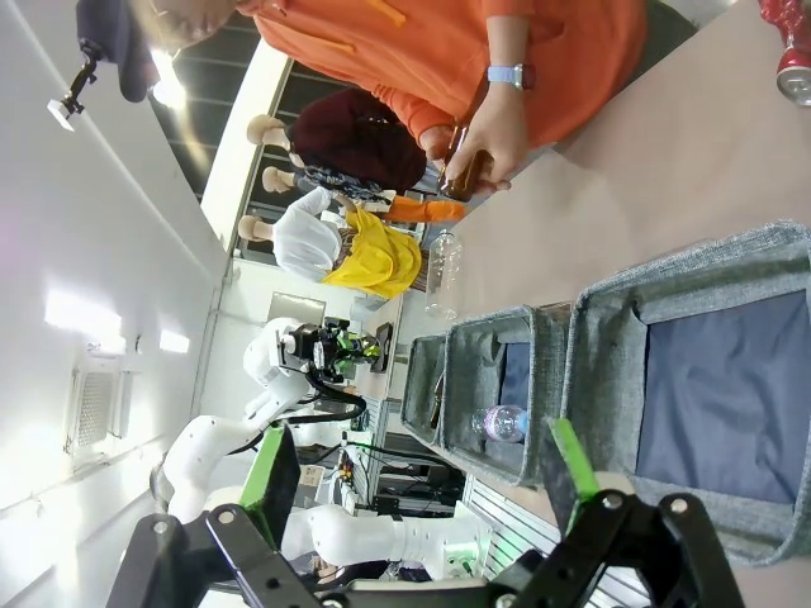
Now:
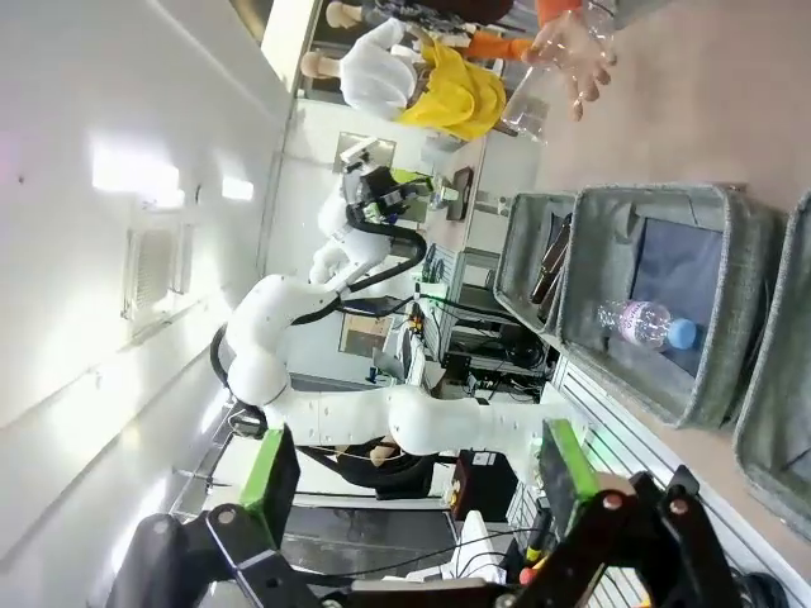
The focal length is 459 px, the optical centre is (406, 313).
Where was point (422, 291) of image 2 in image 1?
[349, 439]
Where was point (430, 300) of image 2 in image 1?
[356, 447]
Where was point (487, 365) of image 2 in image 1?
[415, 506]
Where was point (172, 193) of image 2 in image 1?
[115, 339]
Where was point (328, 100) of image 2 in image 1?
[262, 261]
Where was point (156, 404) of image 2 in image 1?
[93, 543]
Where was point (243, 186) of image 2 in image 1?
[180, 340]
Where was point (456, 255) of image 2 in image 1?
[380, 403]
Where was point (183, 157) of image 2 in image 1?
[126, 305]
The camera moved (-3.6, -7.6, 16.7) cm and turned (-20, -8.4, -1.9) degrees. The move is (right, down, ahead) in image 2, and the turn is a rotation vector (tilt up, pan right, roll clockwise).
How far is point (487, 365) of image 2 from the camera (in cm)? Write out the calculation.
In image 1: (415, 506)
Lens distortion: too large to triangulate
Depth by eye ≈ 233.9 cm
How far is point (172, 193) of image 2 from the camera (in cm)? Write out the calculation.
In image 1: (115, 339)
Lens distortion: too large to triangulate
Depth by eye ≈ 276.6 cm
